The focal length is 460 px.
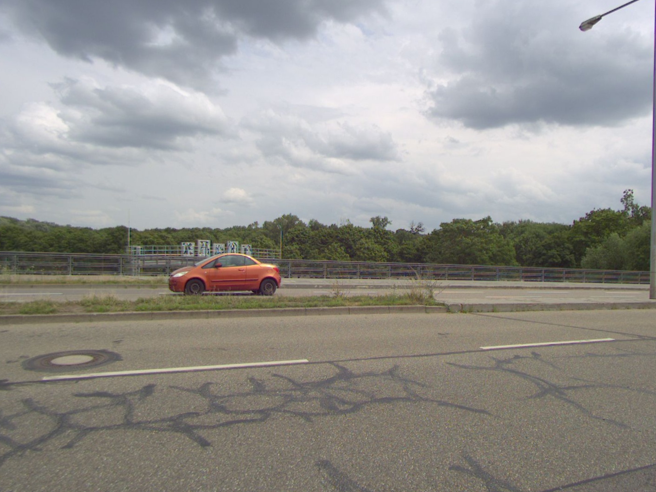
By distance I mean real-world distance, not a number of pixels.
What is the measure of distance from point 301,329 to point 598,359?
15.1 ft

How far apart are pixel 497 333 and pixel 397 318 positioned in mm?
2031

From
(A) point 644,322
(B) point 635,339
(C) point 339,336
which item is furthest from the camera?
(A) point 644,322

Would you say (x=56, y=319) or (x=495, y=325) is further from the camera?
(x=495, y=325)

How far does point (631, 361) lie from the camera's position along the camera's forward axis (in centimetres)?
628

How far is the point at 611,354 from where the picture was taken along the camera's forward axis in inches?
264

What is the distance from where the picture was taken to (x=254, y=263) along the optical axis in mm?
16005

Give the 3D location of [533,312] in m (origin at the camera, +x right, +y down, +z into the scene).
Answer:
(5.05, 1.58, 11.06)

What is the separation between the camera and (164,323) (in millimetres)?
8093

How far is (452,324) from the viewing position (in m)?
8.94

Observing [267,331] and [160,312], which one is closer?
[267,331]

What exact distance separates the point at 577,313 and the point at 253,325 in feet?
26.8

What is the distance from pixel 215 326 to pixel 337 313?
112 inches

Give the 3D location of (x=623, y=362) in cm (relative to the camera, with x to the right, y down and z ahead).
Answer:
(404, 153, 614)

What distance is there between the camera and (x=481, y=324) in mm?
8992

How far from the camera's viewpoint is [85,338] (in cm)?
679

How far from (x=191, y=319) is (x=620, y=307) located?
11771 millimetres

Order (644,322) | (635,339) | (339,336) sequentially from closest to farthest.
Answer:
(339,336) → (635,339) → (644,322)

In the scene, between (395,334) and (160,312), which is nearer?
(395,334)

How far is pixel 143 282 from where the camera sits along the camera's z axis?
1969cm

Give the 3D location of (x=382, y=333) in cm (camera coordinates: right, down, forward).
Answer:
(95, 146, 782)

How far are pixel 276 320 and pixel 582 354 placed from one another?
520 cm

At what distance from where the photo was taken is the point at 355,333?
7688 mm
